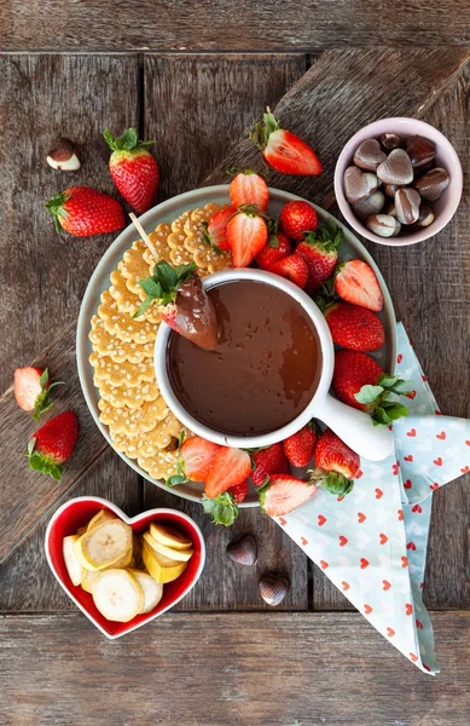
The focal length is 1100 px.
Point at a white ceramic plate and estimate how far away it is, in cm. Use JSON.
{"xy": [168, 217], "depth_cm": 77.6}
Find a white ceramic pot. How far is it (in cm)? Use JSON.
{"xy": [319, 402], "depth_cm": 70.5}
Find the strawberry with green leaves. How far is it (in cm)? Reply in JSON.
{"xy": [181, 303], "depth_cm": 69.0}
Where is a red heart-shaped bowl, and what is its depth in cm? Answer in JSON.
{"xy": [139, 525], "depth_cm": 80.4}
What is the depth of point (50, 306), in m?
0.821
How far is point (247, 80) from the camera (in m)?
0.817
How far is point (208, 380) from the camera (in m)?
0.719
